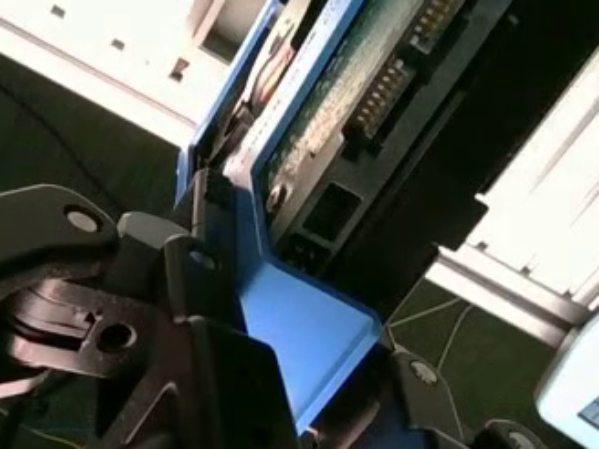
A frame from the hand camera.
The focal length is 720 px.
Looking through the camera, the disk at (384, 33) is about 13.3 centimetres away.
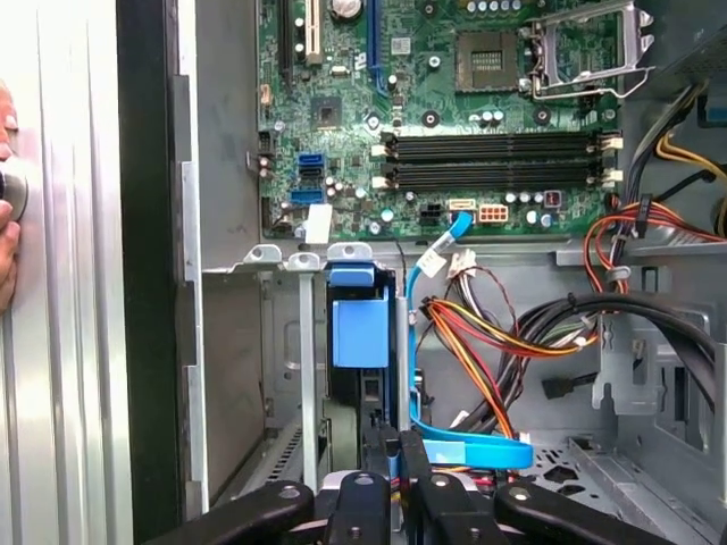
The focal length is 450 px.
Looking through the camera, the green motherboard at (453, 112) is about 30.9 centimetres away.
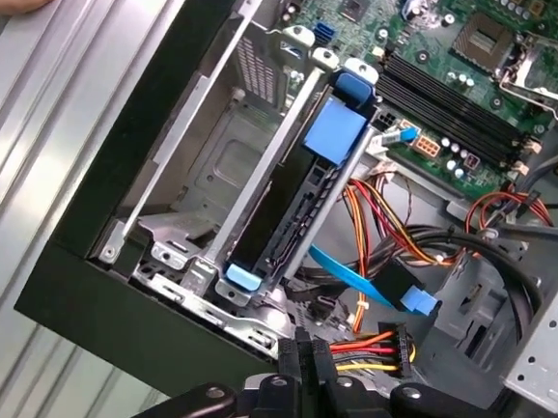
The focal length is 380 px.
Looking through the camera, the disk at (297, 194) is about 18.9 centimetres away.
